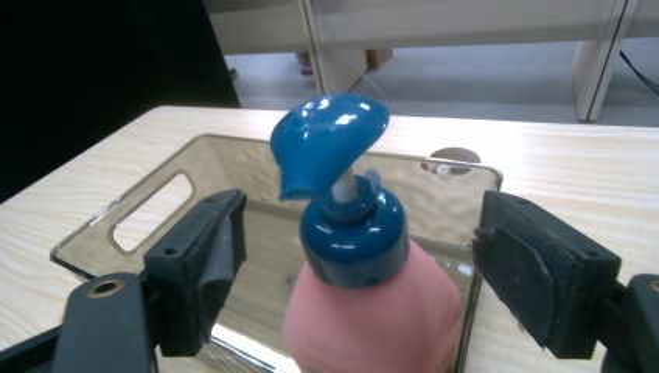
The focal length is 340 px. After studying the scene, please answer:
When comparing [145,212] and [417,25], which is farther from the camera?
[417,25]

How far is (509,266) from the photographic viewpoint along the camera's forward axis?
0.275ft

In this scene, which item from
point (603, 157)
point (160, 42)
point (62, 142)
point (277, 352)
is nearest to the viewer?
point (277, 352)

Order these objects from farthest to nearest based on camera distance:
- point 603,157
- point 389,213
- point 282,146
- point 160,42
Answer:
point 160,42
point 603,157
point 389,213
point 282,146

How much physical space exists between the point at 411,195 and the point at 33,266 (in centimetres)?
37.9

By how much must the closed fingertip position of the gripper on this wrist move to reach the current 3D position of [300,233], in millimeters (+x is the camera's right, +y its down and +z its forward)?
(-19, 10, 5)

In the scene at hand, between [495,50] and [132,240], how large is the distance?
2354 millimetres

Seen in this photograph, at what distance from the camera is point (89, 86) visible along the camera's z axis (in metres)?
1.068

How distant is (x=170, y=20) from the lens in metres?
1.240

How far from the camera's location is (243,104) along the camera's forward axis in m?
2.203

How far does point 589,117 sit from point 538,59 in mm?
660

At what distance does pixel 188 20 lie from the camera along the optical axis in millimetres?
1241

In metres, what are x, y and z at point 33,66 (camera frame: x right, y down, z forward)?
(-0.810, -0.329, 0.919)

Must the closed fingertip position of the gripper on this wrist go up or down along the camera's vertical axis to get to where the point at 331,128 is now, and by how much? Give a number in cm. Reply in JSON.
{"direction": "up", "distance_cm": 2.0}

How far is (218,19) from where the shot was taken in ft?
5.933

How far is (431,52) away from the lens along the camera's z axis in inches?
90.05

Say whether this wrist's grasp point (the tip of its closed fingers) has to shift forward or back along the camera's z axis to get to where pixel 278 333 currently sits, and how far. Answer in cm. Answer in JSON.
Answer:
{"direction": "forward", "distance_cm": 12.2}

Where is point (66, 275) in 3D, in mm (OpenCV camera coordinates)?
(-251, 86, 320)

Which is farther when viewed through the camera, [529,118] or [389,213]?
[529,118]

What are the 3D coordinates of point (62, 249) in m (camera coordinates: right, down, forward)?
(-0.181, 0.043, 0.228)

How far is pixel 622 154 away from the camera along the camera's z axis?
0.986ft

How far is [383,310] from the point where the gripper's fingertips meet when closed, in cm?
3.8

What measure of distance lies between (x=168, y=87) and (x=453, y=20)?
3.894ft

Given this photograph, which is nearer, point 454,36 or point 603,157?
point 603,157

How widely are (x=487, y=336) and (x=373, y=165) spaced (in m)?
0.133

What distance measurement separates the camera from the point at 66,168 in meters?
0.500
